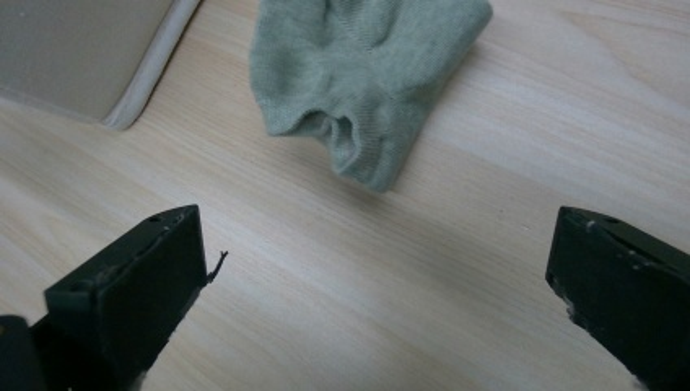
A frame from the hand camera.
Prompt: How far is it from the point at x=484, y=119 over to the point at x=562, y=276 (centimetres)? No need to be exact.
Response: 8

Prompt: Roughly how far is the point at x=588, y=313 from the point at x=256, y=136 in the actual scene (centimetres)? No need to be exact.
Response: 15

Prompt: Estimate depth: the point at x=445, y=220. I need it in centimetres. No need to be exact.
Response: 15

